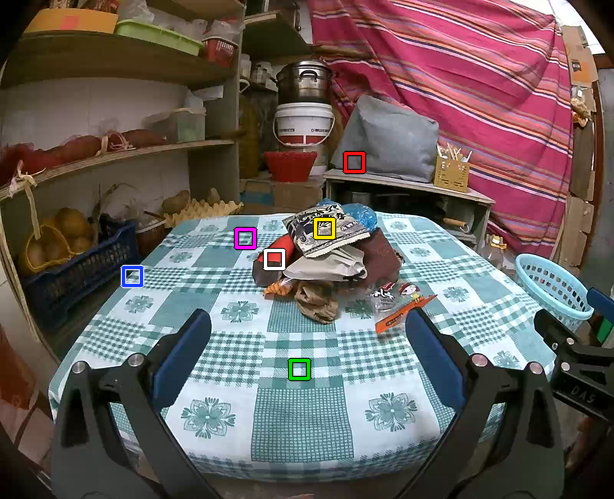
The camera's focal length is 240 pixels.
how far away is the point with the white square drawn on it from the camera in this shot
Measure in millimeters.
304 mm.
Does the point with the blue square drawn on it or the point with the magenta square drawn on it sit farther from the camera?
The point with the magenta square drawn on it.
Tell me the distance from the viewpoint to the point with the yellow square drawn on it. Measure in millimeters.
320 mm.
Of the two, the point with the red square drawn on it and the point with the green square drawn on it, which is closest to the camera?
The point with the green square drawn on it.
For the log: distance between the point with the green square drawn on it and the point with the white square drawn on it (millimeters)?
144 mm.
